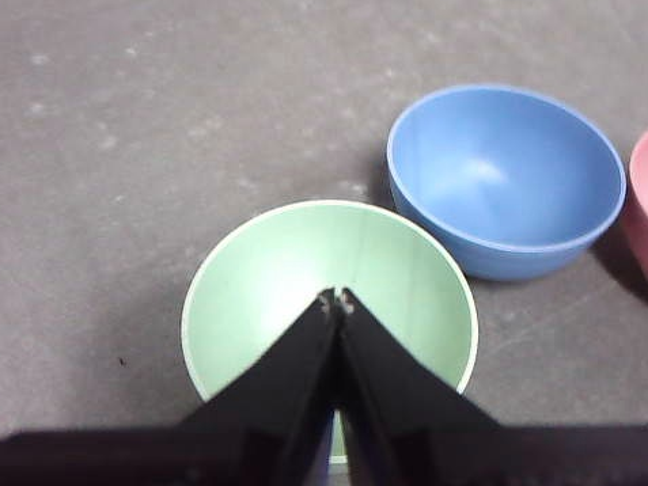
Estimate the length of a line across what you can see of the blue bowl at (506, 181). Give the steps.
Physical size ≈ 14.7 cm
Opposite edges: (421, 97), (583, 250)
Size in pixels = √((583 - 421)² + (250 - 97)²) = 223 px
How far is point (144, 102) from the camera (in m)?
0.531
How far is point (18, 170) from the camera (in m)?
0.473
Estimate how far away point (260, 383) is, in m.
0.090
